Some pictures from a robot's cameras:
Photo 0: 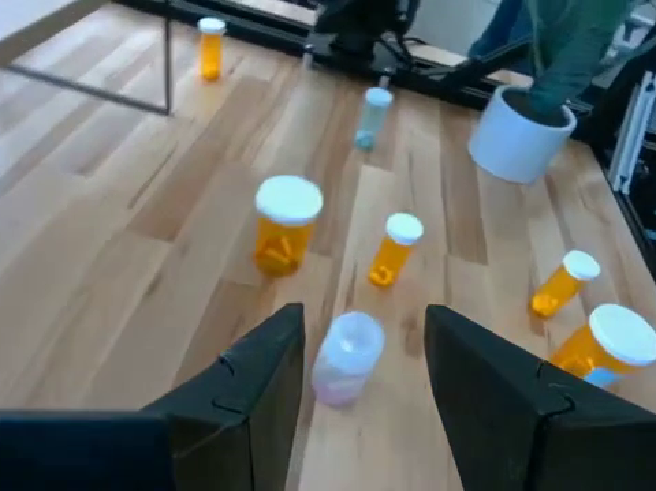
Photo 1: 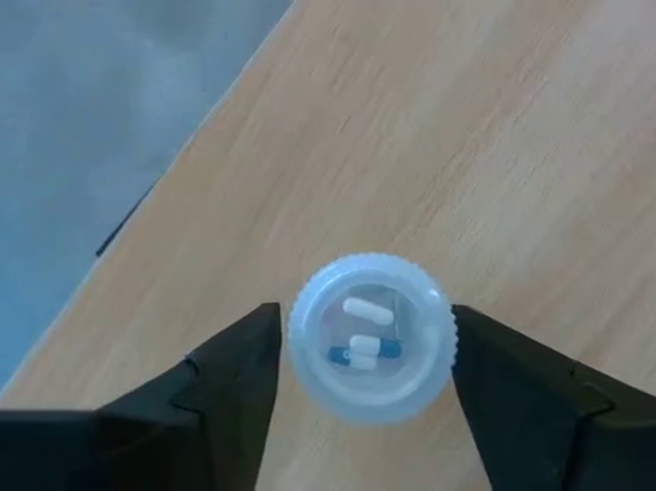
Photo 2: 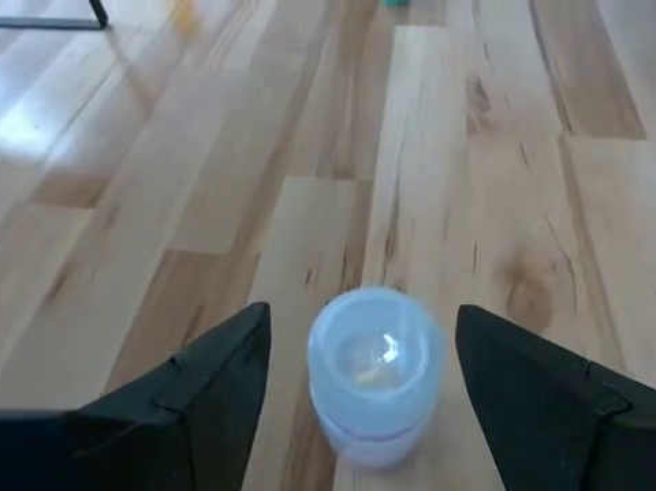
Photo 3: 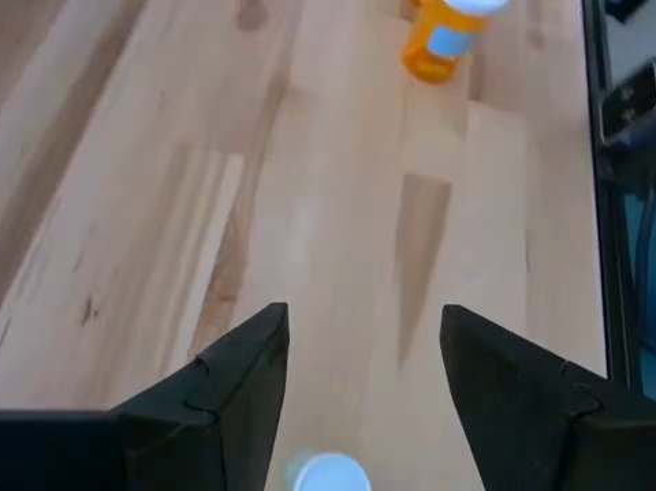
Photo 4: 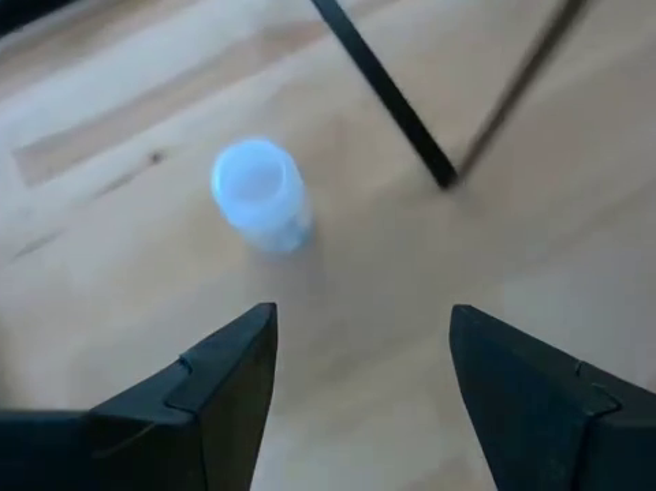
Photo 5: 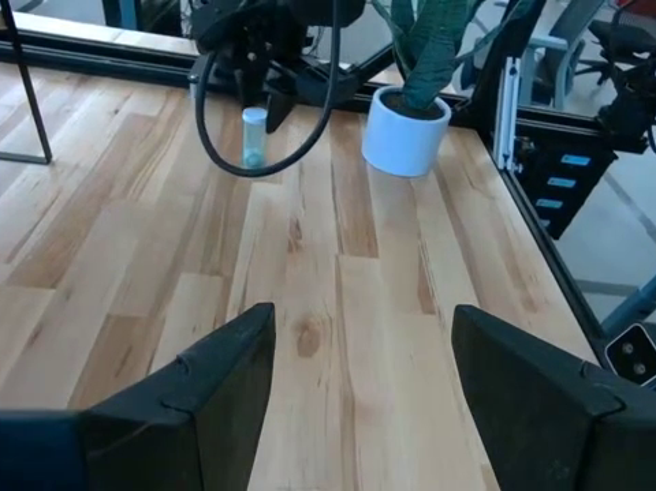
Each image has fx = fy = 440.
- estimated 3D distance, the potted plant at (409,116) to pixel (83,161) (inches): 14.3
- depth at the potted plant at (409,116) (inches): 20.5
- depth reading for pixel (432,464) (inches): 11.5
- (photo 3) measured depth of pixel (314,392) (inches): 8.7
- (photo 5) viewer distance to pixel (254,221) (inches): 17.4
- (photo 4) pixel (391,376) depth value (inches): 7.8
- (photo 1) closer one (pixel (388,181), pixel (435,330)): pixel (435,330)
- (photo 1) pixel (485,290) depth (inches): 5.4
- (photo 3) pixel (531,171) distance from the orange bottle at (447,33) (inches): 4.3
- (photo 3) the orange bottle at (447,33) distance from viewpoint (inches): 10.3
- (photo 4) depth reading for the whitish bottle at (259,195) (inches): 6.8
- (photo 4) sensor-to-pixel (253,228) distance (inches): 6.9
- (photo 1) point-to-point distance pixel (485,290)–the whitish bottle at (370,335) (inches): 2.8
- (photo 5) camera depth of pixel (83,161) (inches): 18.4
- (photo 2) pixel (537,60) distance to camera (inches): 10.3
